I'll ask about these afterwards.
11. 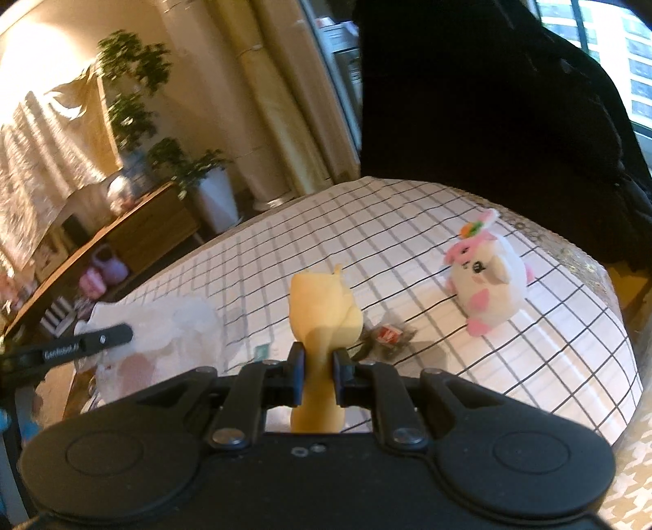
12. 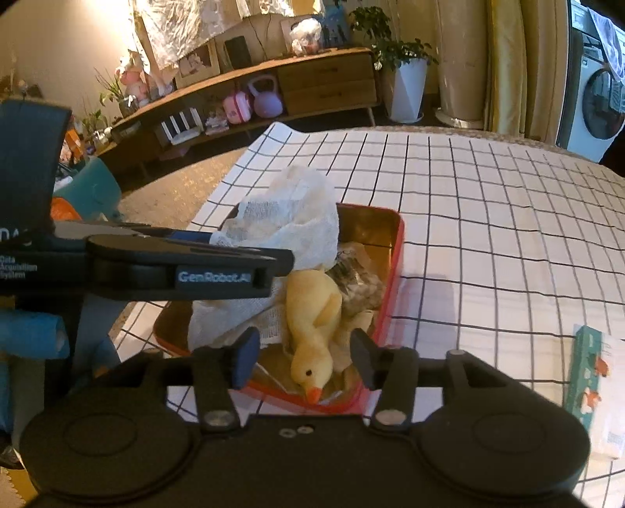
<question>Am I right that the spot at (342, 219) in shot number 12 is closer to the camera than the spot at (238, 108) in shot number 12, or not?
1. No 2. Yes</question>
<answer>2</answer>
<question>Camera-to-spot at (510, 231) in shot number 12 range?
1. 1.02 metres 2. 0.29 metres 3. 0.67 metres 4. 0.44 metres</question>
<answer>2</answer>
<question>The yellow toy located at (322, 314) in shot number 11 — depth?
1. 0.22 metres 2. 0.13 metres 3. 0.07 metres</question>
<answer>2</answer>
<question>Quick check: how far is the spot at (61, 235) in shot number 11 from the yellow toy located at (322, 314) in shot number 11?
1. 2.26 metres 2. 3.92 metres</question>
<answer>1</answer>
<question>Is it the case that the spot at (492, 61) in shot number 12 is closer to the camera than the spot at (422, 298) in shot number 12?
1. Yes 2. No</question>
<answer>2</answer>
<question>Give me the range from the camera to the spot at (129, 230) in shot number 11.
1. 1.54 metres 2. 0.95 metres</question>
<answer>1</answer>
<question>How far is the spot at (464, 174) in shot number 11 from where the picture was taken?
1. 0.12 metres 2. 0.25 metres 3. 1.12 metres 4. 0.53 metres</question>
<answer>4</answer>
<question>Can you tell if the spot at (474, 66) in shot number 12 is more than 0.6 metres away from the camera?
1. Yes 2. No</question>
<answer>1</answer>
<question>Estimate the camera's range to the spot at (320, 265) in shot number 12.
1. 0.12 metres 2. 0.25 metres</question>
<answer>2</answer>
